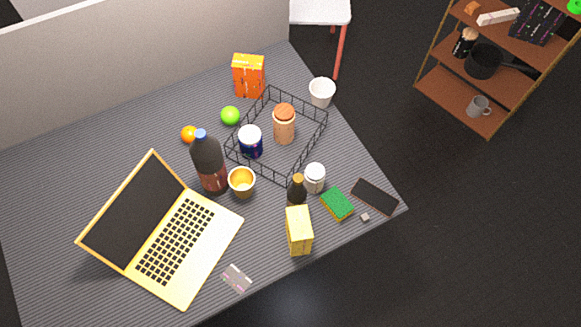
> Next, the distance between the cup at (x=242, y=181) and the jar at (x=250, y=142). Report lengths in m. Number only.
0.14
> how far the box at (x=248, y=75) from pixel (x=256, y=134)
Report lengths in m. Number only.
0.23
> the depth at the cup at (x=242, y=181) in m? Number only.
1.36
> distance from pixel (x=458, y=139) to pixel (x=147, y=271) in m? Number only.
1.86
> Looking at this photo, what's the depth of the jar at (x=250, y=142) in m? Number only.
1.32
